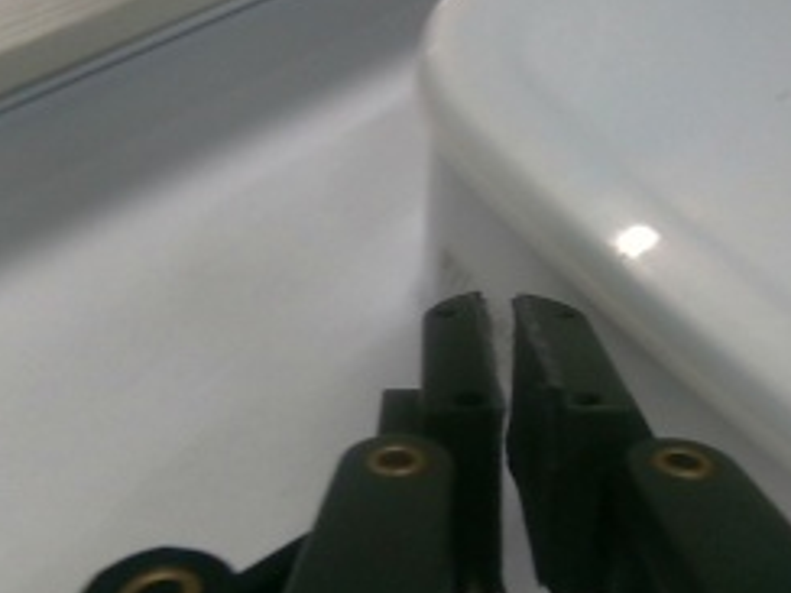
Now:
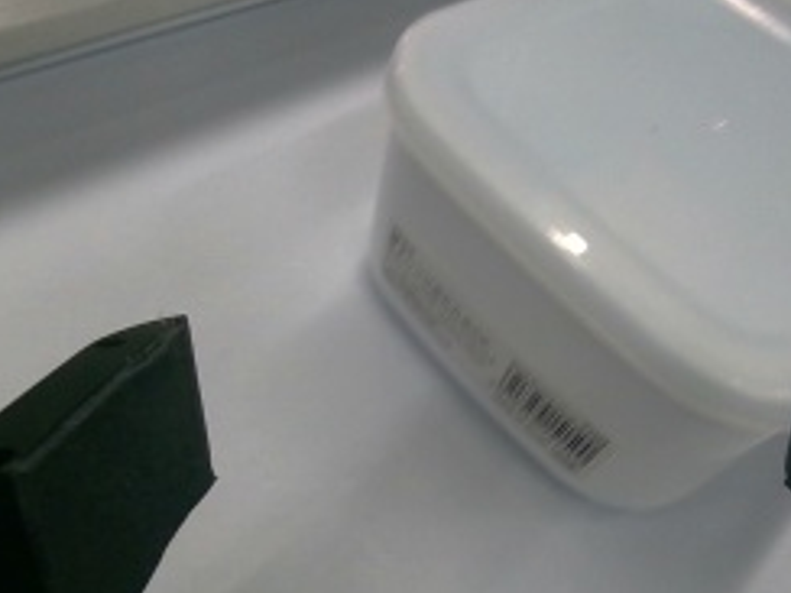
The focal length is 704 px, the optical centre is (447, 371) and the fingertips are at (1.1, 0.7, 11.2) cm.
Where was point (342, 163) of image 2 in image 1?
[385, 163]
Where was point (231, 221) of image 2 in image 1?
[266, 244]
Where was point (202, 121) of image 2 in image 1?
[229, 129]
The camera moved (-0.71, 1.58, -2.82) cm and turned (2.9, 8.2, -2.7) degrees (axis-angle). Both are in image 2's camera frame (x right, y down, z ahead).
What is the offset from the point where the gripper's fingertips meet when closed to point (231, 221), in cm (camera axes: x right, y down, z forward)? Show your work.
In image 1: (266, 244)
Lens distortion: small
Without the rotation = (266, 244) rotated by (-2.9, -8.2, 2.7) degrees = (161, 264)
Disparity in x = 161 - 231 = -70 px
Pixels from centre = 161 - 447 = -286 px
Depth = (focal length * move right - pixels from centre * move ahead) / disparity = (704 * (-0.71) - (-286) * (-2.82)) / (-70) = (-499.84 - 806.52) / (-70) = -1306.36 / (-70) = 18.7 cm
Right of the camera = (x - centre x) * depth / focal length = (231 - 447) * 18.7 / 704 = -5.7 cm
Down from the camera = (y - centre y) * depth / focal length = (221 - 371) * 18.7 / 704 = -4.0 cm
Offset = (right, down, depth) - fingertips = (-5.7, -4.0, 18.7) - (1.1, 0.7, 11.2) = (-6.8, -4.7, 7.5) cm
Between the fingers? no
